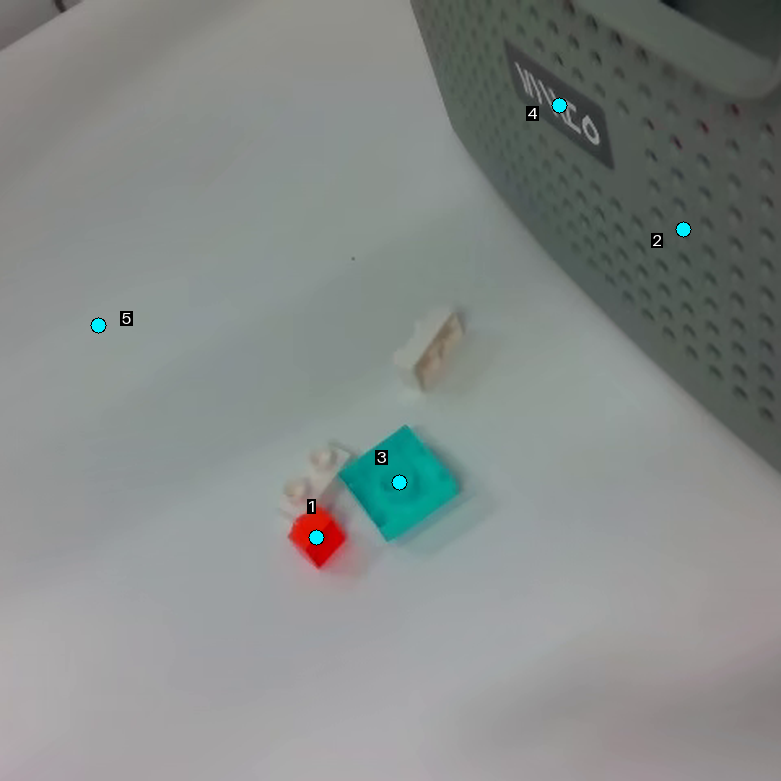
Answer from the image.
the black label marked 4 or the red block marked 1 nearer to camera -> the black label
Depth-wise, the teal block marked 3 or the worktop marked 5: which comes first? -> the teal block
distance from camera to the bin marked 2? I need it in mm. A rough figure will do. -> 262 mm
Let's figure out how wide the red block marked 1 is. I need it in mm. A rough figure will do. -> 17 mm
